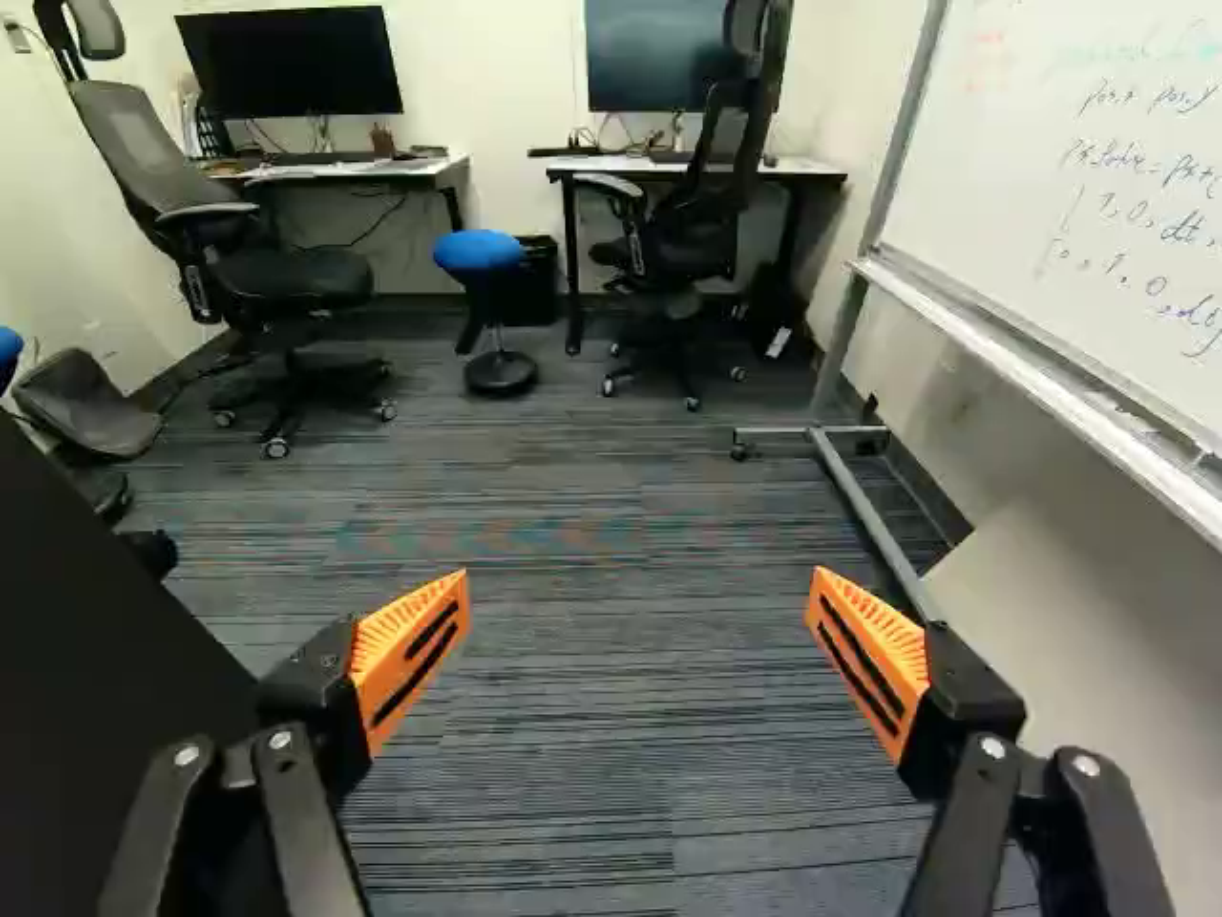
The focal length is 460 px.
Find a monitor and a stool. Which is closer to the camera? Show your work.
Monitor: pixel (270, 62), depth ~ 181.2 cm
Stool: pixel (478, 256), depth ~ 158.0 cm
Depths: 158.0 < 181.2
Closer to the camera: stool
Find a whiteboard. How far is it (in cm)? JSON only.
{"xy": [1058, 190], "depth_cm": 69.6}
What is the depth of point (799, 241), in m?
2.39
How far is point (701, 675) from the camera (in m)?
1.05
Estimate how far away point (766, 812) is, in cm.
84.6
